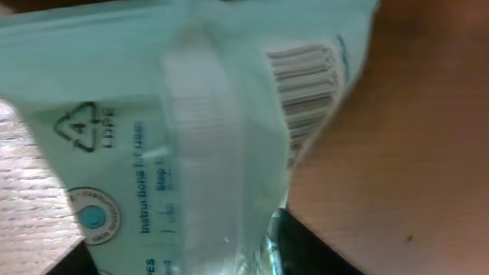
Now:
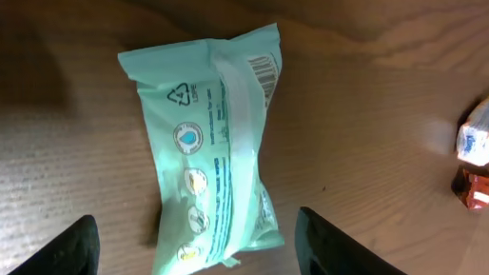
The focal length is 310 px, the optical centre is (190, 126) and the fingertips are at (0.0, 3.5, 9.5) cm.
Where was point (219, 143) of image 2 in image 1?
[160, 232]
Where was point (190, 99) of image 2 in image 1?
[98, 140]
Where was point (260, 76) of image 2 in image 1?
[289, 97]
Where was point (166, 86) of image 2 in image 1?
[51, 103]
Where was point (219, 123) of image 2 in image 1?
[161, 196]
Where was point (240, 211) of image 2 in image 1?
out of view
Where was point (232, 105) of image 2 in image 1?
[189, 168]
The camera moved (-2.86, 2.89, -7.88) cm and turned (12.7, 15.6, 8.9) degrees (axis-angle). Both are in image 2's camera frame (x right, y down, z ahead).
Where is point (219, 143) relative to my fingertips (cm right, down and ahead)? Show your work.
Match in image 1: (160, 232)
Lens distortion: small
With the camera's turn undone = (160, 232) rotated by (-12.7, -15.6, -8.9) degrees = (88, 338)
Disparity in y = 338 - 143 = 195 px
Pixels from centre = 338 - 126 = 212 px
Depth = (focal length * move down - pixels from centre * move ahead) / disparity = (310 * 2.89 - 212 * (-7.88)) / 195 = (895.9 - (-1670.56)) / 195 = 2566.46 / 195 = 13.2 cm
Right of the camera = (x - centre x) * depth / focal length = (219 - 190) * 13.2 / 310 = 1.2 cm
Down from the camera = (y - centre y) * depth / focal length = (143 - 126) * 13.2 / 310 = 0.7 cm
From the fingertips = (right, down, depth) - fingertips = (1.2, 0.7, 13.2) - (0.0, 3.5, 9.5) = (1.2, -2.8, 3.7) cm
Between the fingers? no
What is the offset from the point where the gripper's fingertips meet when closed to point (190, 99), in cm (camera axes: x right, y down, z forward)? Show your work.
Match in image 1: (98, 140)
Lens distortion: small
With the camera's turn undone = (98, 140) rotated by (-12.7, -15.6, -8.9) degrees = (-1, 242)
Disparity in x = -1 - 190 = -191 px
Pixels from centre = -1 - 190 = -191 px
Depth = (focal length * move right - pixels from centre * move ahead) / disparity = (310 * (-2.86) - (-191) * (-7.88)) / (-191) = (-886.6 - 1505.08) / (-191) = -2391.68 / (-191) = 12.5 cm
Right of the camera = (x - centre x) * depth / focal length = (190 - 190) * 12.5 / 310 = 0.0 cm
Down from the camera = (y - centre y) * depth / focal length = (99 - 126) * 12.5 / 310 = -1.1 cm
From the fingertips = (right, down, depth) - fingertips = (0.0, -1.1, 12.5) - (0.0, 3.5, 9.5) = (0.0, -4.6, 3.0) cm
Between the fingers? no
